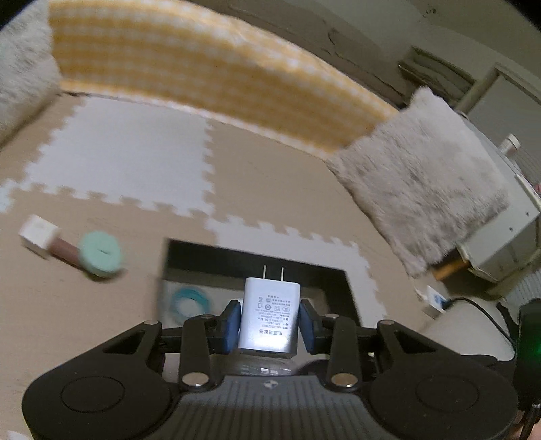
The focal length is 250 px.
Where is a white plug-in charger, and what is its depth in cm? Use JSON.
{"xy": [271, 313], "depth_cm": 14.0}
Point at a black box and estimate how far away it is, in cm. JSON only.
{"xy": [325, 271], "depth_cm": 27.9}
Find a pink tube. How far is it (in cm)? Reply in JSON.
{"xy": [66, 252], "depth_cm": 19.0}
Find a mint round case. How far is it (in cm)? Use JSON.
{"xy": [100, 254], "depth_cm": 20.3}
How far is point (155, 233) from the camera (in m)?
0.28
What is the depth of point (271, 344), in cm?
13.2
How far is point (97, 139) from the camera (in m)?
0.31
